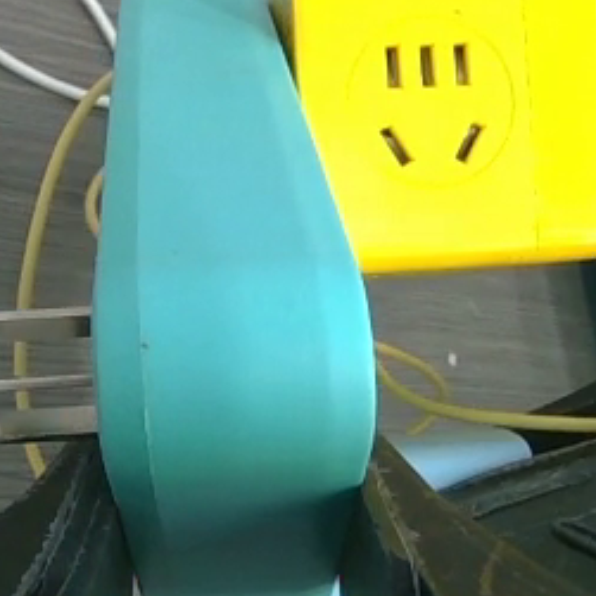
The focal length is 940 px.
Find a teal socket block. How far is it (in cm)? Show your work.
Location: (231, 314)
Edges: (93, 353), (369, 330)
Size in pixels = √((369 − 93)² + (353 − 330)²) = 277 px
Real size ≈ 3.2 cm
Depth = focal length × real size / size in pixels = 940 × 3.2 / 277 = 10.9 cm
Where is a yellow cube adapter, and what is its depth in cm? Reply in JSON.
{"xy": [452, 72], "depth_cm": 16.6}
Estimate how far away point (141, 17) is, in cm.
17.1
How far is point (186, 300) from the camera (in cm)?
10.9
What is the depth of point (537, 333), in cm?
42.6
